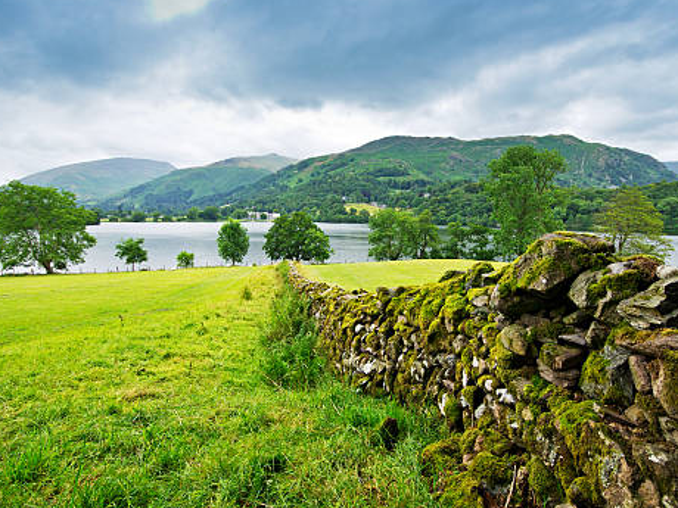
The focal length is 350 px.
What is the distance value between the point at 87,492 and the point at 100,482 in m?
0.15

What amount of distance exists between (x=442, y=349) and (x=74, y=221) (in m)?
62.0

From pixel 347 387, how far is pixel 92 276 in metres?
43.0

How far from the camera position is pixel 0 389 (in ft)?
18.8

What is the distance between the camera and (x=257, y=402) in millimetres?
4477

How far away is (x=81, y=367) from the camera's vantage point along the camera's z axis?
6767 mm

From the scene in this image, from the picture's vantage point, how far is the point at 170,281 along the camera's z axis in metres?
26.7

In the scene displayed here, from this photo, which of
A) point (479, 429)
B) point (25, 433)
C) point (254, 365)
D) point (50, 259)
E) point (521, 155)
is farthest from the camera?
point (50, 259)

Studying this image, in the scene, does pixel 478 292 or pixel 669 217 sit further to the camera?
pixel 669 217

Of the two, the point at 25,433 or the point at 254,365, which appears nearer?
the point at 25,433

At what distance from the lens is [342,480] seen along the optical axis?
258cm

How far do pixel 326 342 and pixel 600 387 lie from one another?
512 cm

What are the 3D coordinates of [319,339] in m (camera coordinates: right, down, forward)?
(-0.38, 1.78, 7.06)

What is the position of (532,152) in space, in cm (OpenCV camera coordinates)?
(2380, -1225, 4160)

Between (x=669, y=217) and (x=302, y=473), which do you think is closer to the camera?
(x=302, y=473)

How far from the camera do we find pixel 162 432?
3.82 m

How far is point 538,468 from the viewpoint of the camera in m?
2.10

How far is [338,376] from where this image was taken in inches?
222

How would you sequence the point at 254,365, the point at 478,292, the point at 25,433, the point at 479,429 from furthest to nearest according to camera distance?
1. the point at 254,365
2. the point at 25,433
3. the point at 478,292
4. the point at 479,429

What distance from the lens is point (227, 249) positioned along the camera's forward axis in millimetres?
69362

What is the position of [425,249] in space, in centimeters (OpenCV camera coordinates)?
(1640, -57, 6427)

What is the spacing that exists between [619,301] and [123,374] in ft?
23.7

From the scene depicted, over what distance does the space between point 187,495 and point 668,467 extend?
3.06 m
